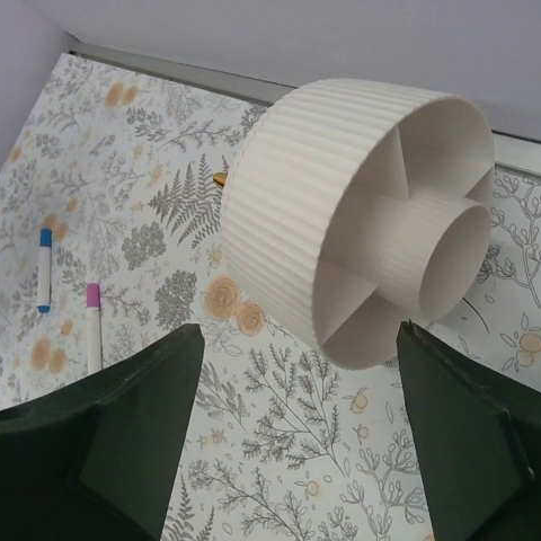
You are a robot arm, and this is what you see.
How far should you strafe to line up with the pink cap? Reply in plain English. Maybe 0.236 metres to the left.
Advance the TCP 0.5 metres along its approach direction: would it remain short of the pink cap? No.
